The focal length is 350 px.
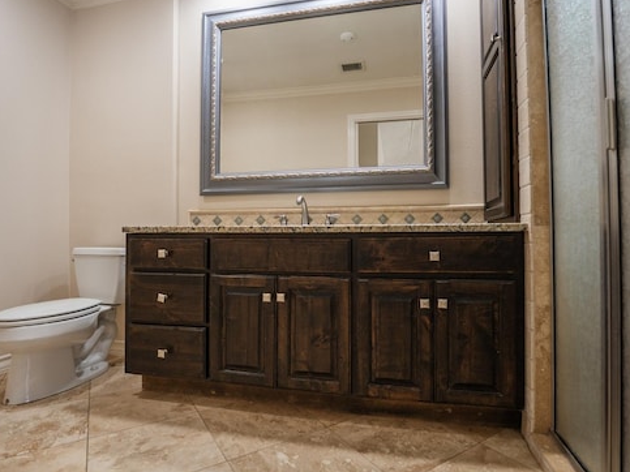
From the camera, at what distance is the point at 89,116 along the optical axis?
2.44 metres

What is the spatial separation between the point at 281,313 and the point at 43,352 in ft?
3.82

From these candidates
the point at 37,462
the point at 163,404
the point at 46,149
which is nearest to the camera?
the point at 37,462

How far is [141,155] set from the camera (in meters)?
2.32

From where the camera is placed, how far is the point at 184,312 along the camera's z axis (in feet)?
5.29

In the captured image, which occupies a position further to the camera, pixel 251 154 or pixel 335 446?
pixel 251 154

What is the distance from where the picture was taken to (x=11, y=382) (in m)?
1.67

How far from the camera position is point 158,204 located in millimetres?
2284

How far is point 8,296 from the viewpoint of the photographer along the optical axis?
2.12 meters

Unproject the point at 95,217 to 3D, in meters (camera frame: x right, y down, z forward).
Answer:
(-1.45, -0.13, 2.42)

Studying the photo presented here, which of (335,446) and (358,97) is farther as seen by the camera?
(358,97)

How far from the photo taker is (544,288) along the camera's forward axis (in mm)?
1171

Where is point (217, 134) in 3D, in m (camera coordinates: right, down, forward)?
(-0.59, -0.62, 2.18)

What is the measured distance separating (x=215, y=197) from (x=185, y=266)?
0.70m

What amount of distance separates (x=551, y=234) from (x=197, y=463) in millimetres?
1397

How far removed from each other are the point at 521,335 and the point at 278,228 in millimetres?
1010

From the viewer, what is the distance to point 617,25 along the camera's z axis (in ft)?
2.61

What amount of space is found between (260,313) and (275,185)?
2.78 feet

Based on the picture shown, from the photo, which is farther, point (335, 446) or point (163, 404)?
point (163, 404)

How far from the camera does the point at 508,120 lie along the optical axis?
4.30 ft

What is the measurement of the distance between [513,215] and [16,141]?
8.88 feet

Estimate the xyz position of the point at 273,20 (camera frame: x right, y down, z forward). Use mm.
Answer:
(-242, -1280, 2089)

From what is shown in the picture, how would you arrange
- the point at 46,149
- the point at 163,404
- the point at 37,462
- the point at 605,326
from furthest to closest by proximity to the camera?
the point at 46,149
the point at 163,404
the point at 37,462
the point at 605,326
